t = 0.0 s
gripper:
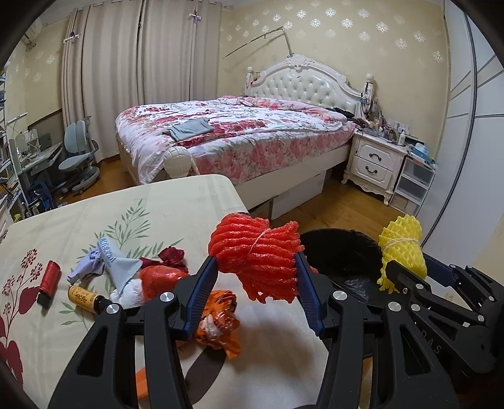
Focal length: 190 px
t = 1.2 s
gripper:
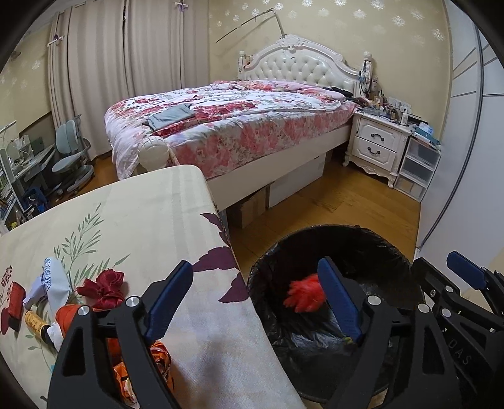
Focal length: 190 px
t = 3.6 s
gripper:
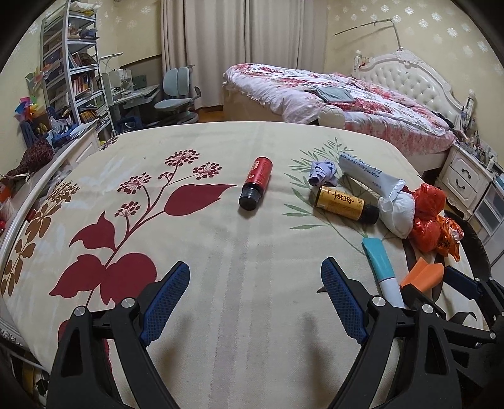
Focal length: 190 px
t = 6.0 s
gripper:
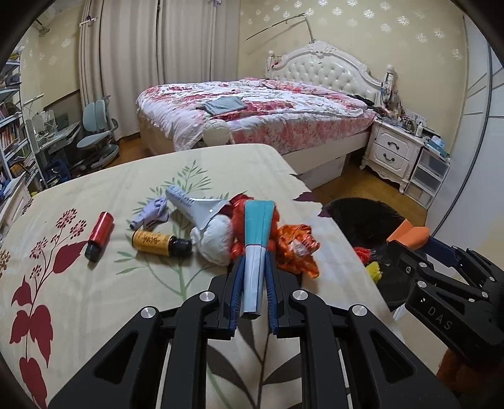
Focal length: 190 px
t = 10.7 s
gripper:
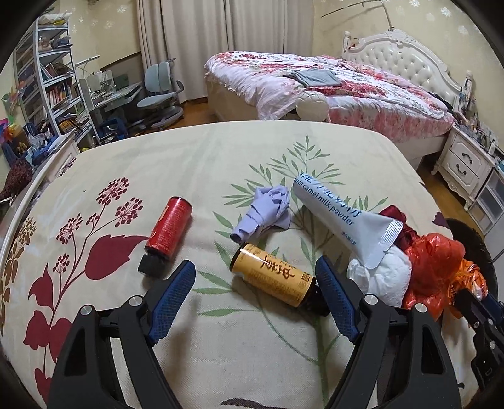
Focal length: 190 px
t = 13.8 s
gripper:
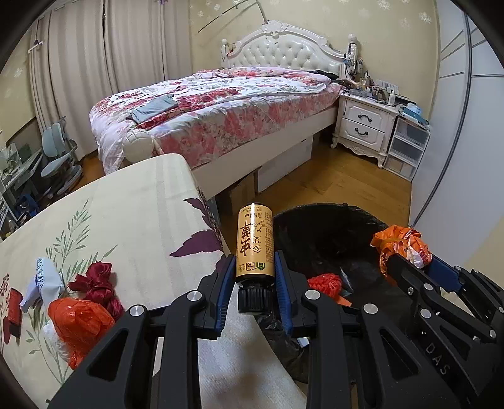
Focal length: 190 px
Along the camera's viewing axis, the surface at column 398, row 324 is 6.8 inches out.
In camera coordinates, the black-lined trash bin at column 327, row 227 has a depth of 12.7 inches.
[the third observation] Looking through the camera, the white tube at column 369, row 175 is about 7.6 inches away.
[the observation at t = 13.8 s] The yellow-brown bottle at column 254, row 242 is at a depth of 4.4 inches.
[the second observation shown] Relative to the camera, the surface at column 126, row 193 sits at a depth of 10.4 inches.
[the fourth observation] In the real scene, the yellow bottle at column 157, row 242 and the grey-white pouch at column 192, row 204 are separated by 2.2 inches, point to point.
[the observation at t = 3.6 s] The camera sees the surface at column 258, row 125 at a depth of 14.9 inches.
